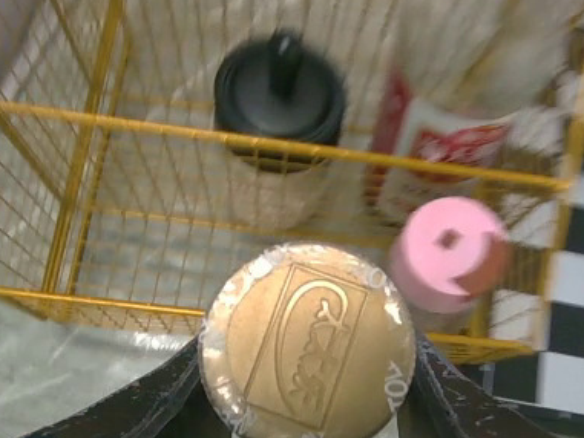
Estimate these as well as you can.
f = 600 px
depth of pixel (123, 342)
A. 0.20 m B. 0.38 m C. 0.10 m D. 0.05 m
B.
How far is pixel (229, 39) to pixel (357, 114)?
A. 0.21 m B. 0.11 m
B.
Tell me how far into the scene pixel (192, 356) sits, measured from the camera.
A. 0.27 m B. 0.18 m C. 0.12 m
C.
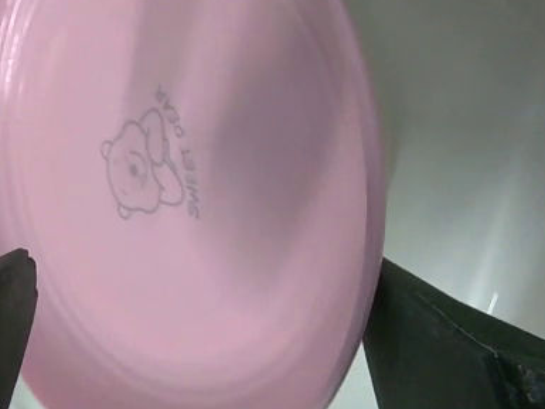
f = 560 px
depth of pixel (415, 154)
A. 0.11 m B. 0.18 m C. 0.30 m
B.
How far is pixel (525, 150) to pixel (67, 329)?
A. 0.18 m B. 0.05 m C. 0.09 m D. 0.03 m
A.
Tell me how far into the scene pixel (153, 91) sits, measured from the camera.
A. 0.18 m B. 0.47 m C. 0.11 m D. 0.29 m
A.
